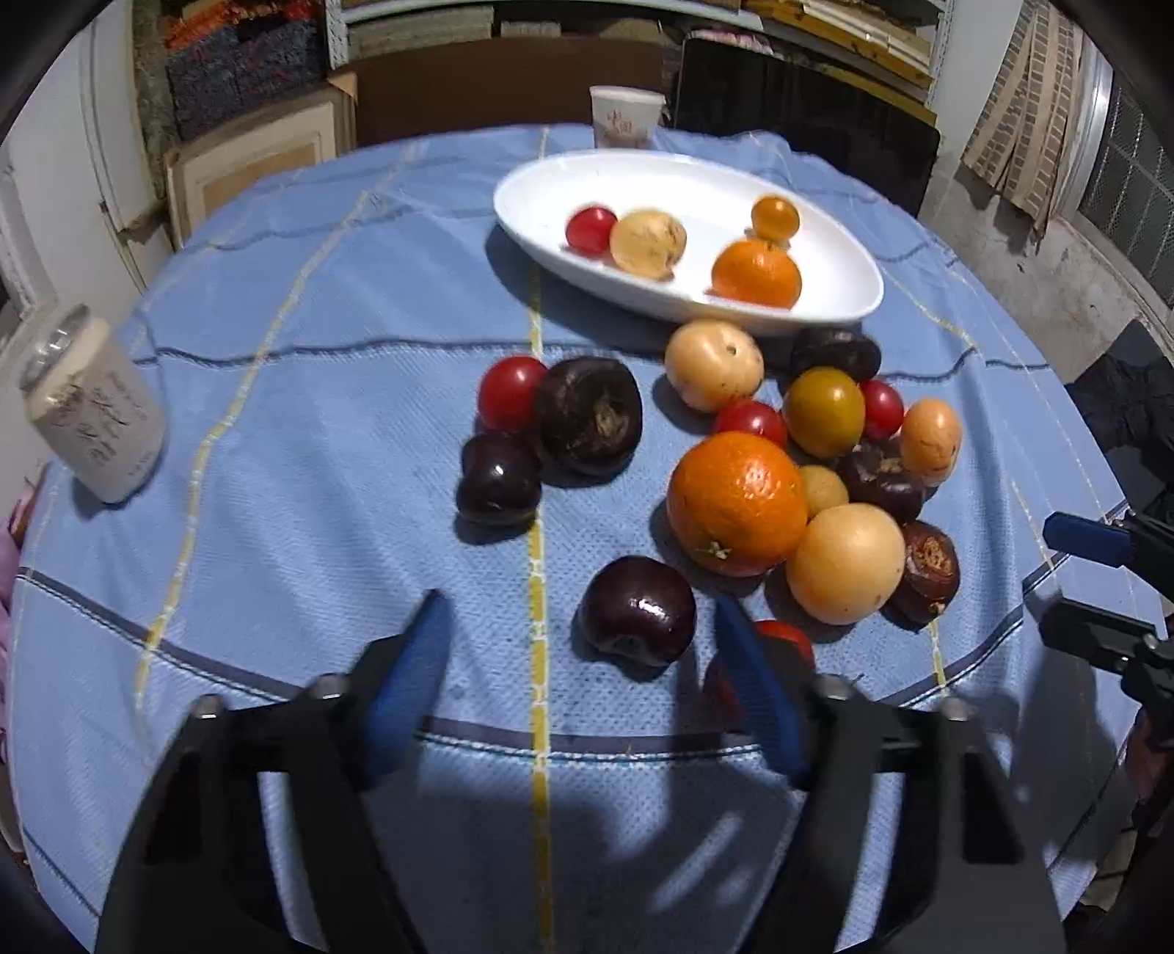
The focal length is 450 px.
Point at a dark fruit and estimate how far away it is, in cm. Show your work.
Pixel: (637, 610)
Edges: (585, 591), (694, 628)
Size in the image = sqrt((694 - 585)**2 + (628 - 591)**2) = 115 px
Actual size ~ 3.2 cm
Depth = focal length * actual size / size in the image = 450 * 3.2 / 115 = 12.5 cm
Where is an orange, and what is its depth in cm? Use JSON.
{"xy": [735, 501], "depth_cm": 12.1}
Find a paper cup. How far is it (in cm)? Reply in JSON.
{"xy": [625, 117], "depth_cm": 31.5}
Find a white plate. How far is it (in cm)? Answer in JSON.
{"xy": [711, 197], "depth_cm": 31.4}
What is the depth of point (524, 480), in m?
0.142
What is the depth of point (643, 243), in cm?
20.2
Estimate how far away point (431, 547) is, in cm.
14.8
